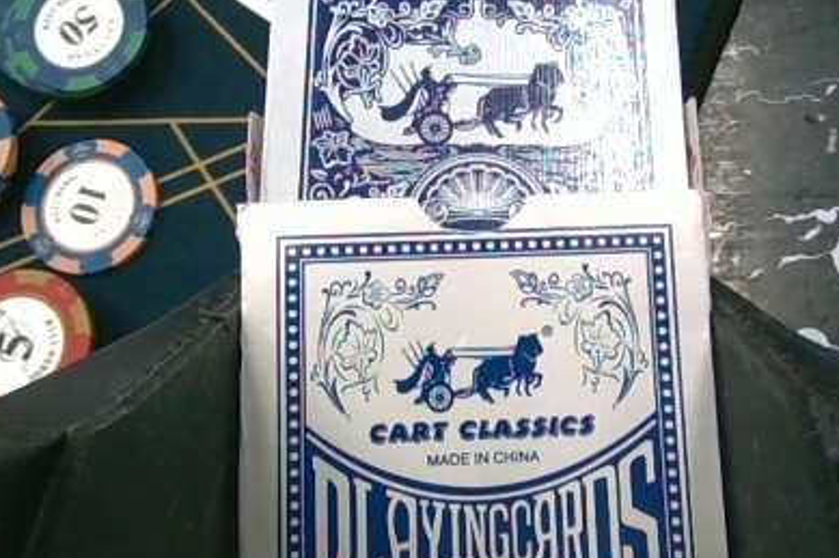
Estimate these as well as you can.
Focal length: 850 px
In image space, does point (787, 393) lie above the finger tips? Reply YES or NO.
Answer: NO.
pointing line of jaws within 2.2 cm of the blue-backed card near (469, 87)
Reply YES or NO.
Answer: NO
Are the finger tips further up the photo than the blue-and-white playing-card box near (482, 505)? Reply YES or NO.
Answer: YES.
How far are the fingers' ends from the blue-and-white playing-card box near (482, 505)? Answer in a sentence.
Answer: The distance from the fingertips to the blue-and-white playing-card box near (482, 505) is 4.7 cm.
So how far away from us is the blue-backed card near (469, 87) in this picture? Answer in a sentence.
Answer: The blue-backed card near (469, 87) has a depth from the camera of 12.9 cm.
